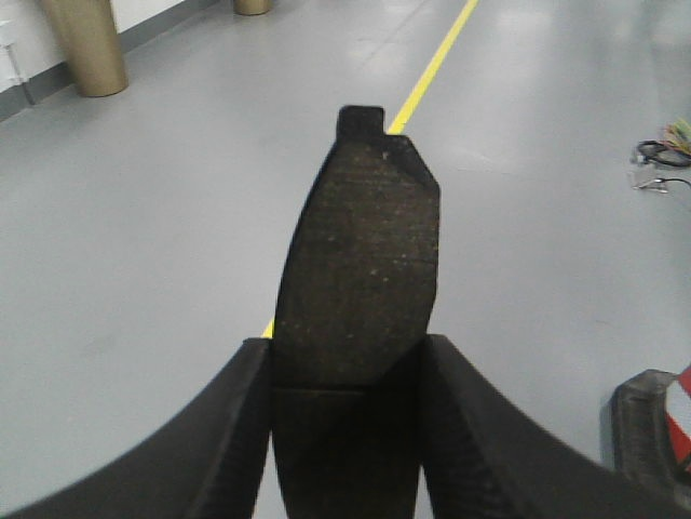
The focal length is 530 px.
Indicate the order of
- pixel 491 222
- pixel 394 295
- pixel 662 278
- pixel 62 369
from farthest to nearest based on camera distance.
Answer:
pixel 491 222, pixel 662 278, pixel 62 369, pixel 394 295

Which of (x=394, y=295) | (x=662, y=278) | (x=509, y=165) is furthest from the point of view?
(x=509, y=165)

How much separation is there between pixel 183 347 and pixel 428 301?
1.37 m

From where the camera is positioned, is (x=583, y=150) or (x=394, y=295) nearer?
(x=394, y=295)

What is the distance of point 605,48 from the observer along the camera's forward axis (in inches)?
115.33

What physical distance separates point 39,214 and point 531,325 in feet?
5.44

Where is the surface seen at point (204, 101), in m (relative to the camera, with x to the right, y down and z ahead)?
(-0.666, -0.672, 2.550)

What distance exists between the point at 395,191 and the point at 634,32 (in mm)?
3632

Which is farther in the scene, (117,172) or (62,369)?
(117,172)

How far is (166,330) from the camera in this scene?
4.721 feet

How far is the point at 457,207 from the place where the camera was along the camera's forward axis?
184.6cm

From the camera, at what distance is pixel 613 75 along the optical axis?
265.7cm

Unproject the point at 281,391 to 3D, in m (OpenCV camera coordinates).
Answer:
(-0.014, 0.034, 0.121)

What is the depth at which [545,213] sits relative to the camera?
181.4 cm

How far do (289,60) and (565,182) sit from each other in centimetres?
165.5

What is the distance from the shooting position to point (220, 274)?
160.4 cm

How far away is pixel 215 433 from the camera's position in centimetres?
8.3

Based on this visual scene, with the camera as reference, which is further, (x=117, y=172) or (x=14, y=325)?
(x=117, y=172)

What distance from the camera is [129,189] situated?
1.97 meters

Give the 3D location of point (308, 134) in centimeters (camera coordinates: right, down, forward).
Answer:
(-15.4, -45.6, 226.3)

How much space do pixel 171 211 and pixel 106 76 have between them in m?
1.13

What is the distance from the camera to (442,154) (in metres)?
2.12

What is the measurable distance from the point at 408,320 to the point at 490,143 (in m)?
2.17
